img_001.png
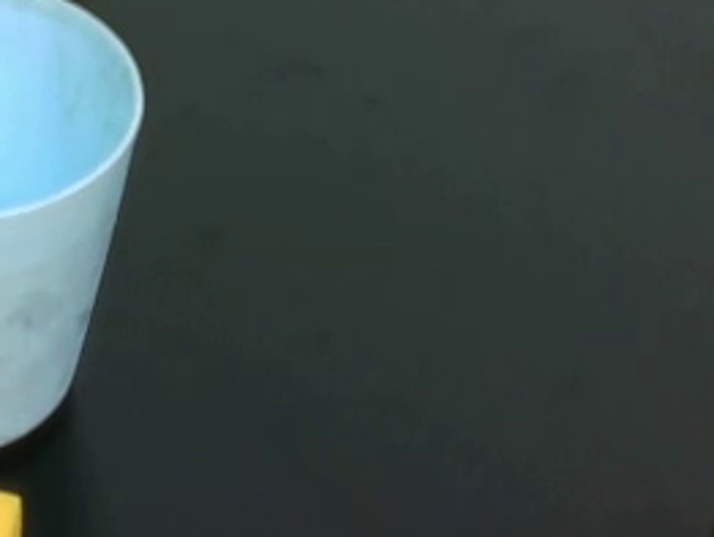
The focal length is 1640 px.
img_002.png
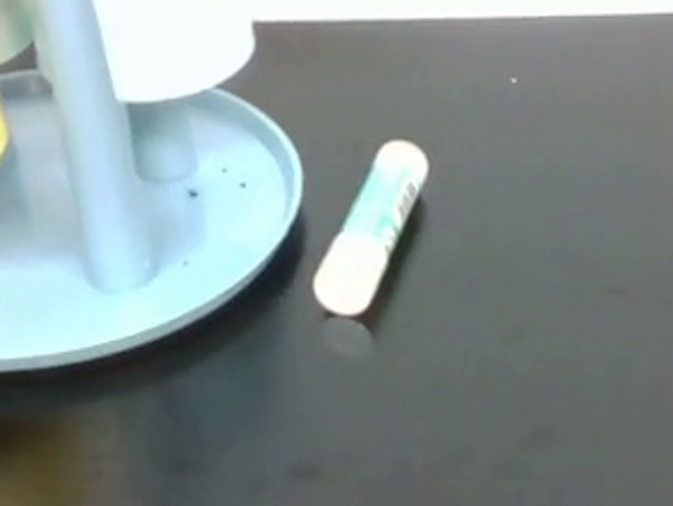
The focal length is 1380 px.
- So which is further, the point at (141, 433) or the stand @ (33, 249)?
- Between the stand @ (33, 249) and the point at (141, 433), the one that lies farther from the camera is the stand @ (33, 249).
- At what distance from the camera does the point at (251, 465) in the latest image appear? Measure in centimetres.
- The distance from the camera to the point at (251, 465) in the latest image comes out to 40.2 cm.
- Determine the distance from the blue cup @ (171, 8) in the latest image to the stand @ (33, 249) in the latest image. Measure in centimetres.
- distance from the blue cup @ (171, 8) in the latest image to the stand @ (33, 249) in the latest image is roughly 9.6 cm
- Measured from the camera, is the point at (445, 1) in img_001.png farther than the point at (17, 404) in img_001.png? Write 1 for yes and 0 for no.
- 1
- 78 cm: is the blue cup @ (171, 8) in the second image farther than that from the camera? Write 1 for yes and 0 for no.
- 0
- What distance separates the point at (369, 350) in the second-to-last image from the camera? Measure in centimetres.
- Seen from the camera, the point at (369, 350) in the second-to-last image lies at a depth of 39.0 cm.
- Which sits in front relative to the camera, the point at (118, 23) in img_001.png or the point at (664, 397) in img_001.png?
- Depth-wise, of the point at (118, 23) in img_001.png and the point at (664, 397) in img_001.png, the nearer is the point at (664, 397) in img_001.png.
